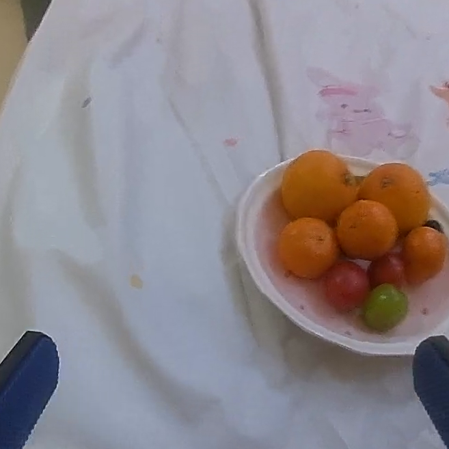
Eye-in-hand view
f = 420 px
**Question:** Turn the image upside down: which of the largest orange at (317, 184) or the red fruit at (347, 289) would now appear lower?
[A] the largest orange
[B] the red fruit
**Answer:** A

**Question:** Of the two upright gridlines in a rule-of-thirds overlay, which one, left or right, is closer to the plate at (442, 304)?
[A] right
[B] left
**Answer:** A

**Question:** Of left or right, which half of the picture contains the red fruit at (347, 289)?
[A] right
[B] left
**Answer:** A

